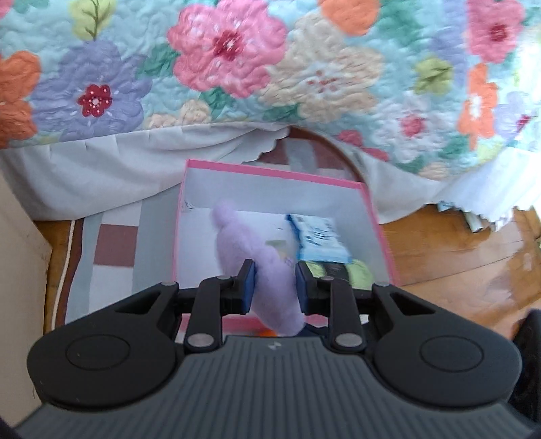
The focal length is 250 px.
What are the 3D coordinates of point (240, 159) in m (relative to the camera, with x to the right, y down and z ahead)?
(-0.060, -0.092, 0.457)

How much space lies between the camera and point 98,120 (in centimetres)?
26.0

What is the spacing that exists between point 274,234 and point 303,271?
304 millimetres

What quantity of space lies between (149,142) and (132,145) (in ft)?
0.089

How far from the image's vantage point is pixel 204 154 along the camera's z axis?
0.420 metres

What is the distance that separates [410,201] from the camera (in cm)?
47.8

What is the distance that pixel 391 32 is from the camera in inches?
8.86

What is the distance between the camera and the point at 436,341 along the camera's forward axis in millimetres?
52

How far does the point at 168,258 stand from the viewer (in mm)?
347

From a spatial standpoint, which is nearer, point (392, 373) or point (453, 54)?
point (392, 373)

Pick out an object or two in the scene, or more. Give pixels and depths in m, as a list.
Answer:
- floral quilted bedcover [236,68]: 0.302 m
- soft purple plush toy [260,270]: 0.144 m

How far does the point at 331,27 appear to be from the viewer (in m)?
0.227

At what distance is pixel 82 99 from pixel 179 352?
320 millimetres

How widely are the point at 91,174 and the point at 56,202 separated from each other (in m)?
0.078

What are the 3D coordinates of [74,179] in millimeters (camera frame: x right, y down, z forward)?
(-285, -42, 278)

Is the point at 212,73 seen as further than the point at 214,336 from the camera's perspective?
Yes

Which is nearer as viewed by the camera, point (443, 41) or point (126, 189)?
point (443, 41)

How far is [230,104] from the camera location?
353 millimetres
